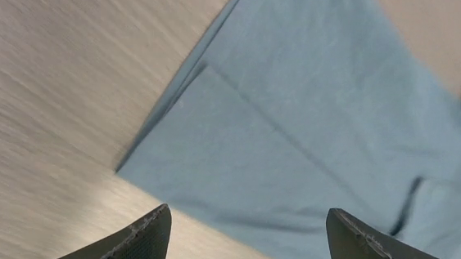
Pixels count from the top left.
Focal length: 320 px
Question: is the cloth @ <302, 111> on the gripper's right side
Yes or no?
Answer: Yes.

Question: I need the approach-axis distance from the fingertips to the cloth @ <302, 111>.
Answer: Ignoring sideways offset, the cloth @ <302, 111> is ahead of the fingertips along the tool axis by 218 millimeters.

